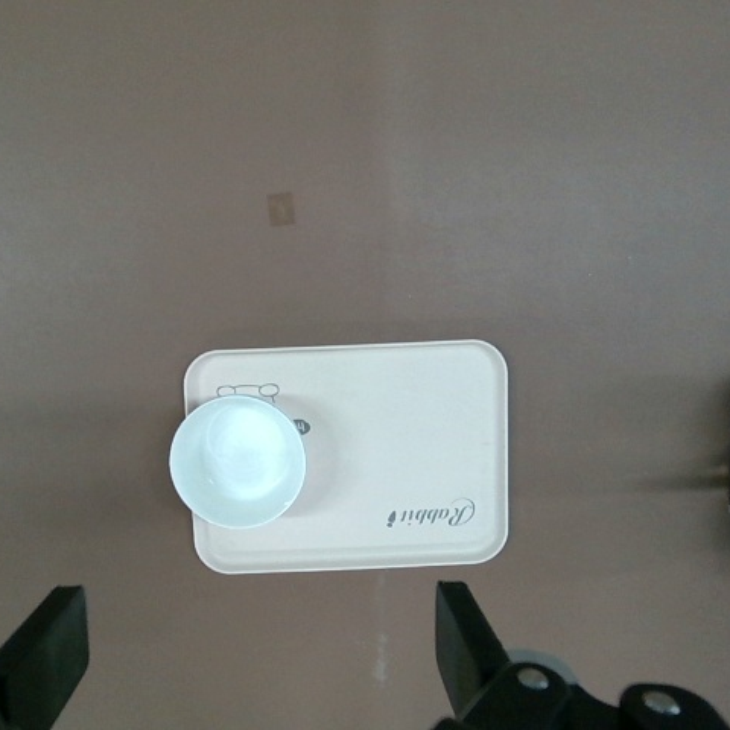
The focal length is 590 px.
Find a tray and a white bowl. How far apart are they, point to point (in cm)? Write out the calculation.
Tray: pixel (399, 422), depth ≈ 56.6 cm
White bowl: pixel (238, 460), depth ≈ 55.5 cm
Gap across the image ≈ 15.7 cm
Depth gap = 56.6 - 55.5 = 1.1 cm
Distance = √(gap across the image² + depth gap²) = √(15.7² + 1.1²) = 15.7 cm
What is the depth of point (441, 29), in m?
0.529
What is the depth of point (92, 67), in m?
0.535
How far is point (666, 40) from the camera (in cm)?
52.9
